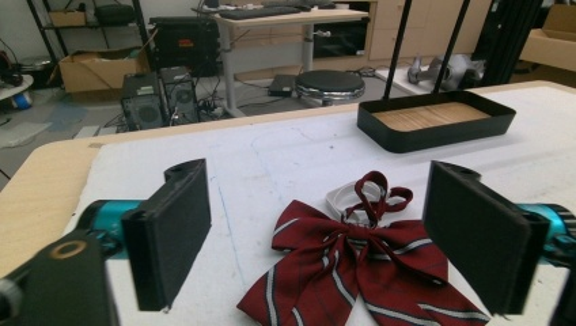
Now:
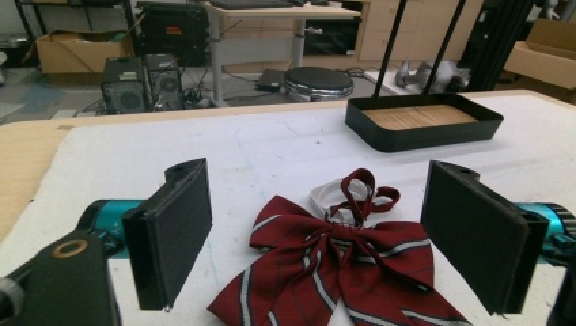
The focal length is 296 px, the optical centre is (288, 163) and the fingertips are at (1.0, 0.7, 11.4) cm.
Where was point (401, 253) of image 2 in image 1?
[415, 250]
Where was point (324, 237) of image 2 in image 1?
[340, 237]
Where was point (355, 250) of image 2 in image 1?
[371, 248]
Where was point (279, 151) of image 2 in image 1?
[294, 157]
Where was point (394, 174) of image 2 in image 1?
[407, 174]
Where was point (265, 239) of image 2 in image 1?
[286, 242]
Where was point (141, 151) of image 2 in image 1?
[166, 164]
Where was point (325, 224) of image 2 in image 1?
[341, 225]
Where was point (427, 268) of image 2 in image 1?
[440, 263]
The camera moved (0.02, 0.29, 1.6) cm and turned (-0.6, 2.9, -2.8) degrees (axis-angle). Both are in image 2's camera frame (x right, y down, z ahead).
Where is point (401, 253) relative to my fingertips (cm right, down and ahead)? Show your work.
Match in image 1: (415, 250)
Lens distortion: small
Without the rotation = (415, 250) rotated by (0.6, -2.9, 2.8) degrees = (393, 251)
Parallax in x = 393 - 401 = -8 px, too small to triangulate
Estimated depth: about 20.1 cm
Right of the camera = (x - centre x) * depth / focal length = (401 - 288) * 20.1 / 296 = 7.7 cm
Down from the camera = (y - centre y) * depth / focal length = (253 - 163) * 20.1 / 296 = 6.1 cm
Offset = (right, down, depth) - fingertips = (7.7, 6.1, 20.1) - (1.0, 0.7, 11.4) = (6.7, 5.4, 8.7) cm
Between the fingers? no
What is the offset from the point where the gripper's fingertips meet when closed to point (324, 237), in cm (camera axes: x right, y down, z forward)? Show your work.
Match in image 1: (340, 237)
Lens distortion: small
Without the rotation = (340, 237) rotated by (0.6, -2.9, 2.8) degrees = (321, 235)
Parallax in x = 321 - 324 = -3 px, too small to triangulate
Estimated depth: about 20.7 cm
Right of the camera = (x - centre x) * depth / focal length = (324 - 288) * 20.7 / 296 = 2.5 cm
Down from the camera = (y - centre y) * depth / focal length = (237 - 163) * 20.7 / 296 = 5.2 cm
Offset = (right, down, depth) - fingertips = (2.5, 5.2, 20.7) - (1.0, 0.7, 11.4) = (1.5, 4.5, 9.3) cm
Between the fingers? no
